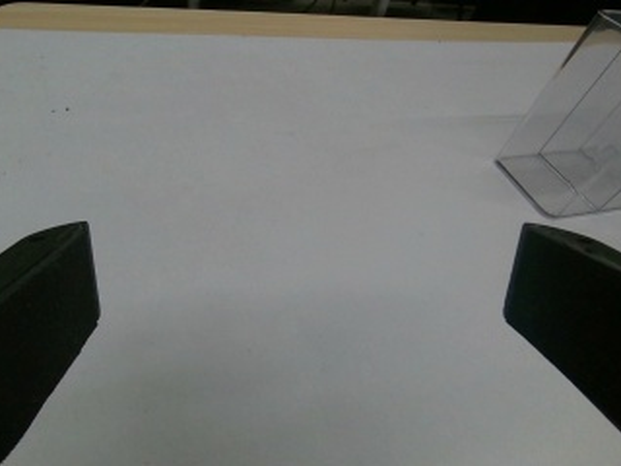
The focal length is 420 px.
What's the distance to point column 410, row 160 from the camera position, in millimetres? ~300 millimetres
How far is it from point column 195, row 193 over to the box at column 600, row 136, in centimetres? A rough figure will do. ~25 centimetres
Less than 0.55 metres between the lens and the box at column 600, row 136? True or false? True
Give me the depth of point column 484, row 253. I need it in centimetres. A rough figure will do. ~26 centimetres
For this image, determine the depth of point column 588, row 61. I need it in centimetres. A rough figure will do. ~26 centimetres
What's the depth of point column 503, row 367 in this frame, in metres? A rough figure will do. ~0.21 metres
